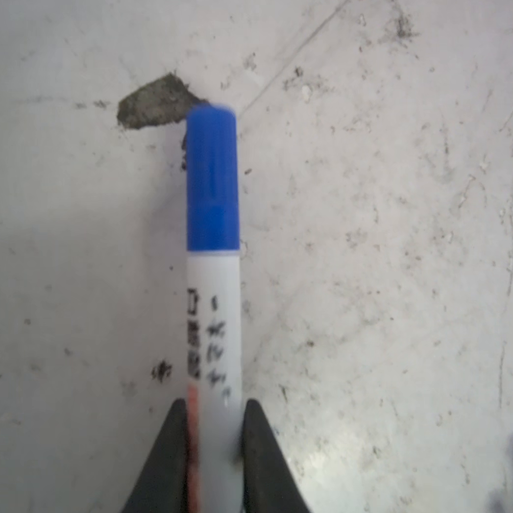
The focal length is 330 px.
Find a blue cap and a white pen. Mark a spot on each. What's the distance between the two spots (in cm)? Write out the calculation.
Blue cap: at (213, 222), depth ~ 8.2 cm
White pen: at (213, 271), depth ~ 8.1 cm
Difference across the image ~ 1.1 cm
Depth difference = 8.2 - 8.1 = 0.1 cm
Total distance = sqrt(difference across the image**2 + depth difference**2) = sqrt(1.1**2 + 0.1**2) = 1.1 cm
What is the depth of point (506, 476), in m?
0.12
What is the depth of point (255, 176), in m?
0.11
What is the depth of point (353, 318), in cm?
10.9
